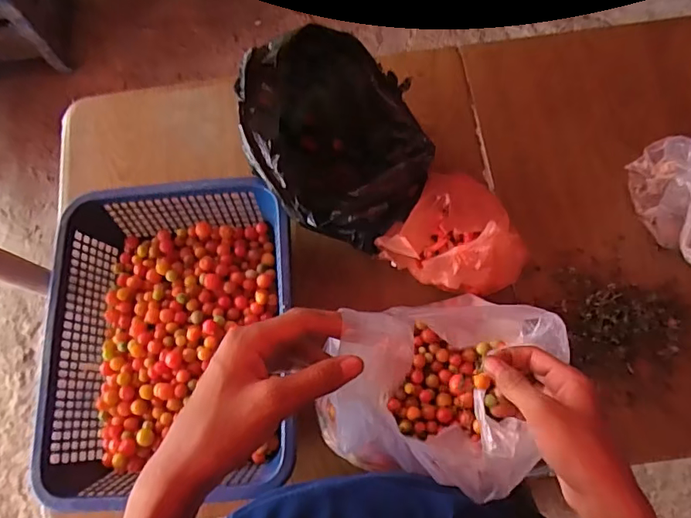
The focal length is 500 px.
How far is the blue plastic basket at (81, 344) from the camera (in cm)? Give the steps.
Opposite edges: (123, 188), (123, 510)
True size ≈ 38.4 cm
Apparent size = 510 - 188 = 322 px
Distance from the camera = focal length × true size / apparent size = 500 × 38.4 / 322 = 59.6 cm
